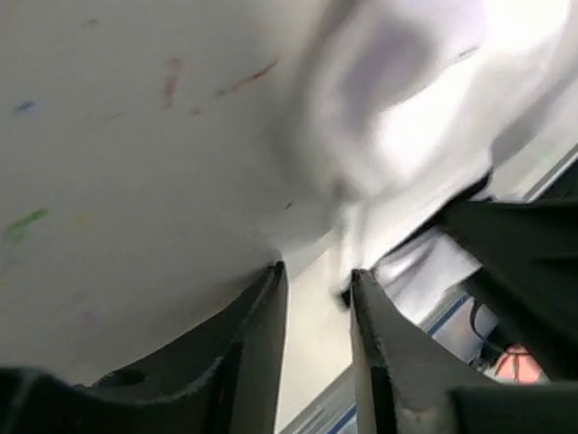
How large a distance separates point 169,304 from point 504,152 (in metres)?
0.174

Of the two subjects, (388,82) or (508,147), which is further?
(508,147)

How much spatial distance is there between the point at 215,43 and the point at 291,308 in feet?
0.352

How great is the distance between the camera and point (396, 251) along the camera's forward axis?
0.197 metres

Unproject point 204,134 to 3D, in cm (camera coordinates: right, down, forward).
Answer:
(-1.5, -1.5, 9.7)

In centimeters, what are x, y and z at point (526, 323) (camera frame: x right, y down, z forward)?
(8.7, 3.9, 18.9)

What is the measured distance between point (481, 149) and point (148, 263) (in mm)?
129

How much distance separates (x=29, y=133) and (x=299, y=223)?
7.9 cm

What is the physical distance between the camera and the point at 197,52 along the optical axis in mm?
84

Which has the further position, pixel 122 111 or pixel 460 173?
pixel 460 173

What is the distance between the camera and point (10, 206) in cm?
8.0

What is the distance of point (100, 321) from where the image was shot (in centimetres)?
11.1

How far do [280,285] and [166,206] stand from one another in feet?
0.154

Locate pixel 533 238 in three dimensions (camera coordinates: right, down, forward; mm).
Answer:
(89, 8, 187)

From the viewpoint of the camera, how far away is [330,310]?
0.669 ft

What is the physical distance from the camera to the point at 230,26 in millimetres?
85

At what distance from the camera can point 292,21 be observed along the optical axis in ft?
0.307

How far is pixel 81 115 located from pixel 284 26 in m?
0.037

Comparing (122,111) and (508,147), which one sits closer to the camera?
(122,111)

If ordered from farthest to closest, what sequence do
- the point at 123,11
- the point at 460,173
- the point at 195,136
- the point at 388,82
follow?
the point at 460,173, the point at 388,82, the point at 195,136, the point at 123,11

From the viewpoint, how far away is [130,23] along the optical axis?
0.242ft

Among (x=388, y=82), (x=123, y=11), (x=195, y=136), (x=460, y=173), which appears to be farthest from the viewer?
(x=460, y=173)

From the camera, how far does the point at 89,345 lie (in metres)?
0.114
